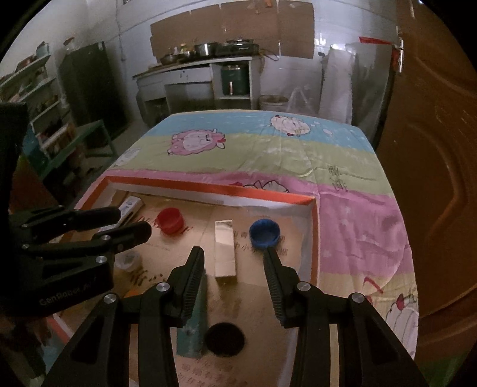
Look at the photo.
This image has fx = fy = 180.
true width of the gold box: 1.8cm.
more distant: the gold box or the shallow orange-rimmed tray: The shallow orange-rimmed tray.
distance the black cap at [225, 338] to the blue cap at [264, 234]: 10.5cm.
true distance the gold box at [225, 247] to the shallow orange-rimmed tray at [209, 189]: 7.4cm.
